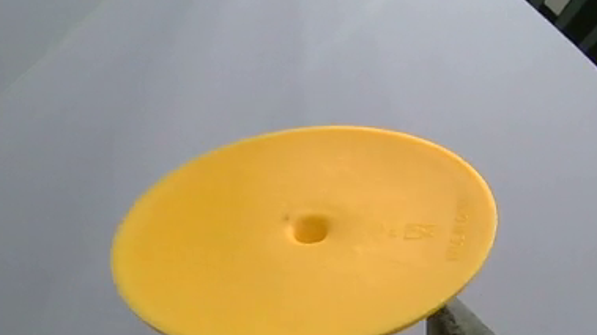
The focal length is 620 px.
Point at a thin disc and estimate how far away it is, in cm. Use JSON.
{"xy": [303, 242], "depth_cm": 13.0}
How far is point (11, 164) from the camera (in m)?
0.713
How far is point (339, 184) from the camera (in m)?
0.137
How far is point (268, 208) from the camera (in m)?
0.132
